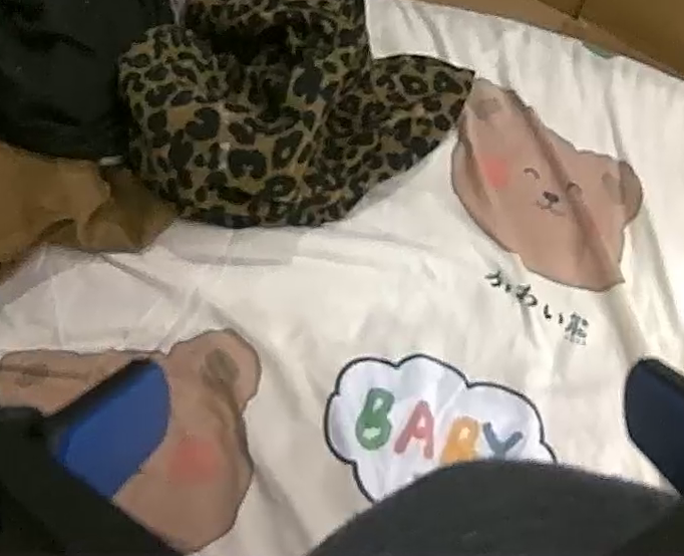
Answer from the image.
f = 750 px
**Question:** what depth is point column 356, row 54 at
(in cm) No need to be exact.
**Answer:** 48 centimetres.

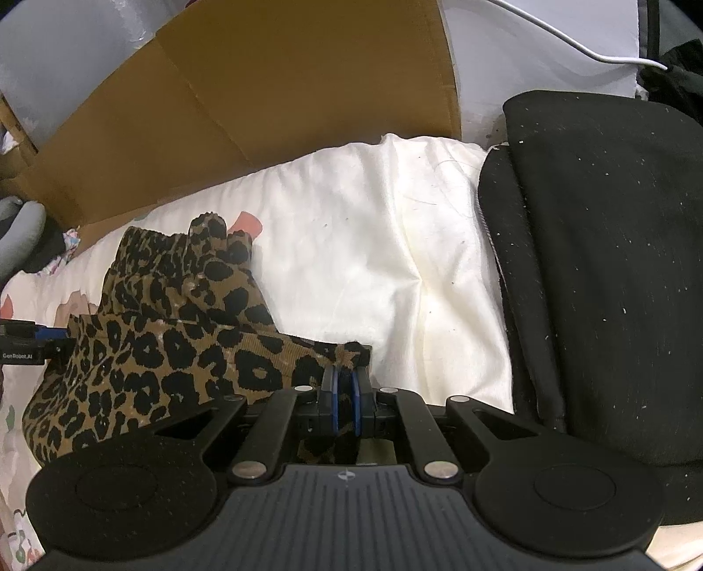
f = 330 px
**Question:** what depth is point column 246, row 171 at
(in cm) No need to be exact.
**Answer:** 36 centimetres.

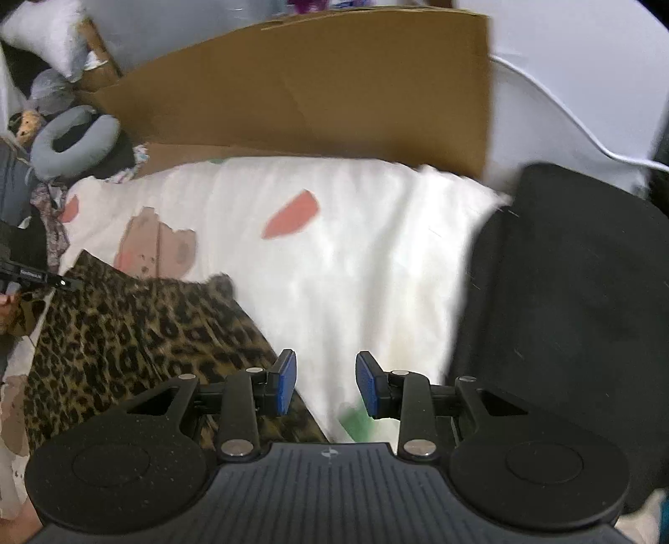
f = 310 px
**Question:** what depth is point column 398, row 158 at
(in cm) No need to be exact.
**Answer:** 36 centimetres.

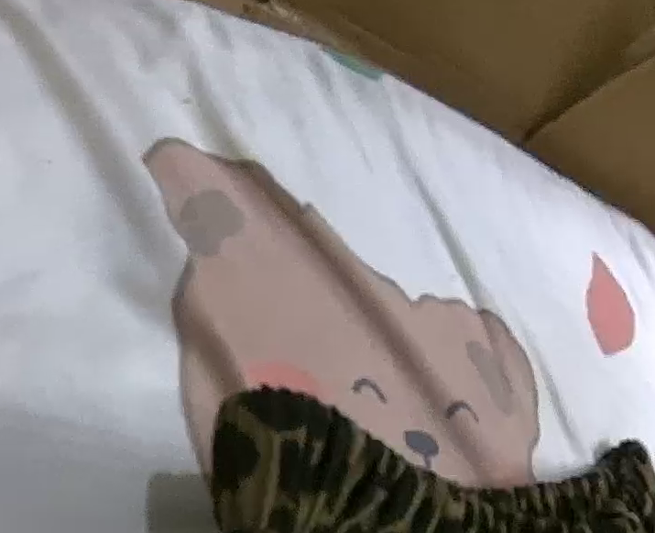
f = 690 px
**Question:** what depth is point column 240, row 22 at
(in cm) No need to be exact.
**Answer:** 32 centimetres.

